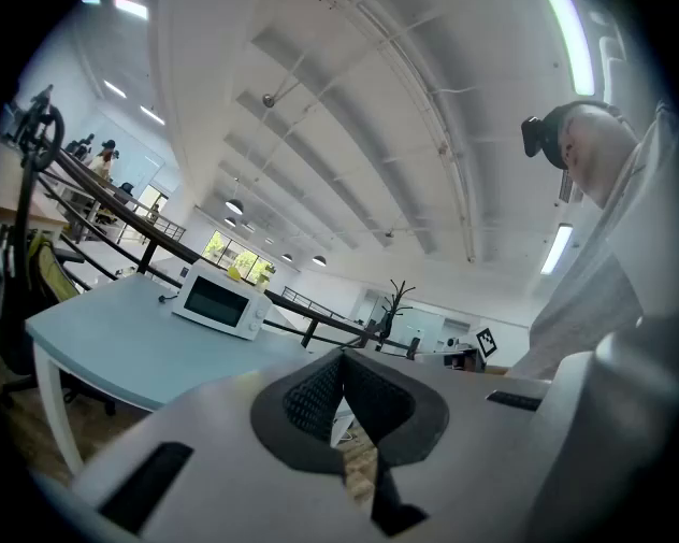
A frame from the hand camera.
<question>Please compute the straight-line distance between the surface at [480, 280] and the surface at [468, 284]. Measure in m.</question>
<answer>0.30 metres</answer>
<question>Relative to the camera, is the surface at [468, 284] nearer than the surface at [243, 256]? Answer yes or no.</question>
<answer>Yes</answer>
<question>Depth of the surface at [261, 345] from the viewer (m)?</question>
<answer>0.82 metres</answer>
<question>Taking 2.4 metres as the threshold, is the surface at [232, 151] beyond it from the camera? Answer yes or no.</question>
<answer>Yes</answer>
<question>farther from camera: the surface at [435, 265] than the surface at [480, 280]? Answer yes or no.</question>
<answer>Yes</answer>
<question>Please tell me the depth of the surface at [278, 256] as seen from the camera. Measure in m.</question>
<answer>7.28 metres</answer>
